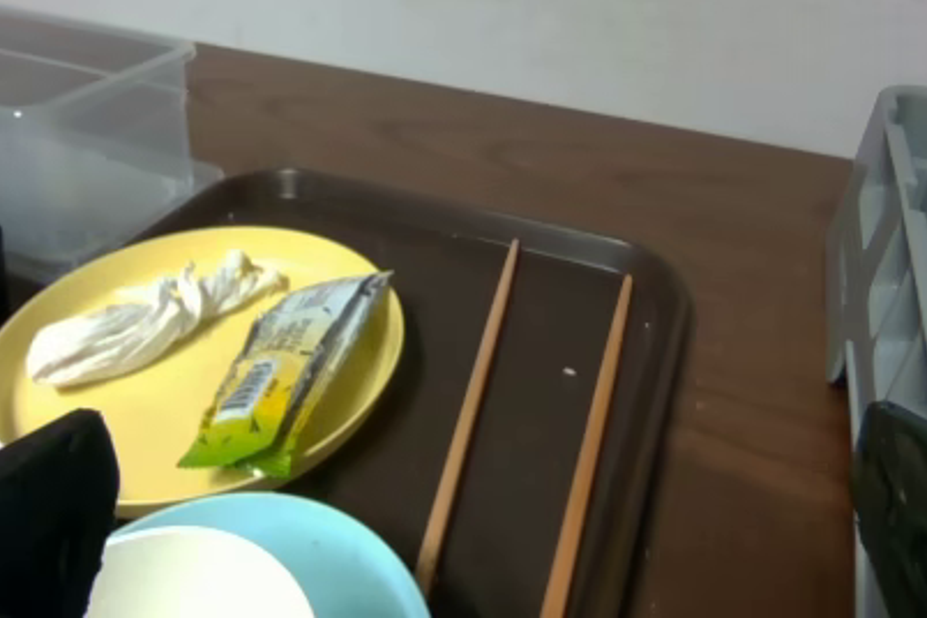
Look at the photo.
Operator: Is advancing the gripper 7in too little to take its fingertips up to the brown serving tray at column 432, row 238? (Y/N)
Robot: Y.
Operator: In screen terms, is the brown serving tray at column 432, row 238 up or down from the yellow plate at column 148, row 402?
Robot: Up.
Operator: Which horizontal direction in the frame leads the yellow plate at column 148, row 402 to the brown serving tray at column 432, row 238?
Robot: Right.
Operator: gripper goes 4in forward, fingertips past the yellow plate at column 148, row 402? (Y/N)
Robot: N.
